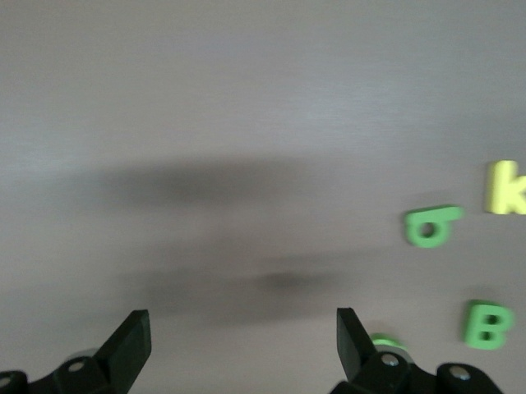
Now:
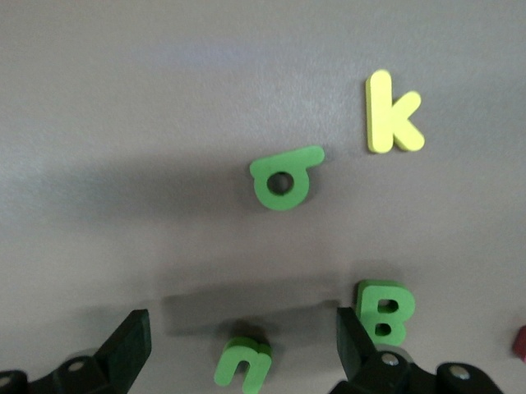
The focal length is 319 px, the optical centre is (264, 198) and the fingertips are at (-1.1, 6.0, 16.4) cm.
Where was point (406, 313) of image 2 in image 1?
[506, 326]
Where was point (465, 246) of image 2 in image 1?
out of view
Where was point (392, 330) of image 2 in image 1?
[493, 337]
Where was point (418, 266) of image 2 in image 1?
[519, 294]
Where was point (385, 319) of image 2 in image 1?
[489, 329]
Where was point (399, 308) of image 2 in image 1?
[501, 322]
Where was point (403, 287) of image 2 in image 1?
[506, 308]
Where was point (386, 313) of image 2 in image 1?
[490, 324]
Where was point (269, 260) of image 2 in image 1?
[409, 280]
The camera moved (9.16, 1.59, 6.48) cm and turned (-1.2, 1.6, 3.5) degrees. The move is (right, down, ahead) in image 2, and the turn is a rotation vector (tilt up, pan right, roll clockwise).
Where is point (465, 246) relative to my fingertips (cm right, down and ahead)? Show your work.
Match in image 1: out of view, so can't triangulate
Depth by eye ~ 14.8 cm
Right of the camera = (x - centre x) * depth / focal length = (465 - 264) * 14.8 / 319 = 9.3 cm
Down from the camera = (y - centre y) * depth / focal length = (246 - 198) * 14.8 / 319 = 2.2 cm
Offset = (right, down, depth) - fingertips = (9.3, 2.2, 14.8) - (-1.1, 6.0, 16.4) = (10.4, -3.8, -1.6) cm
Would the fingertips close on that exact spot? no
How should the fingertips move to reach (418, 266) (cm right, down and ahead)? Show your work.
Match in image 1: (519, 294)
Lens distortion: small
Corrected for the turn = (519, 294) rotated by (1.2, -1.6, -3.5) degrees = (508, 270)
Parallax in x = 508 - 418 = 90 px
Pixels from centre = 508 - 264 = 244 px
Depth = (focal length * move right - pixels from centre * move ahead) / parallax = (319 * 9.16 - 244 * 6.48) / 90 = (2922.04 - 1581.12) / 90 = 1340.92 / 90 = 14.9 cm
Right of the camera = (x - centre x) * depth / focal length = (418 - 264) * 14.9 / 319 = 7.2 cm
Down from the camera = (y - centre y) * depth / focal length = (266 - 198) * 14.9 / 319 = 3.2 cm
Offset = (right, down, depth) - fingertips = (7.2, 3.2, 14.9) - (-1.1, 6.0, 16.4) = (8.3, -2.8, -1.5) cm
Would the fingertips close on that exact spot? no
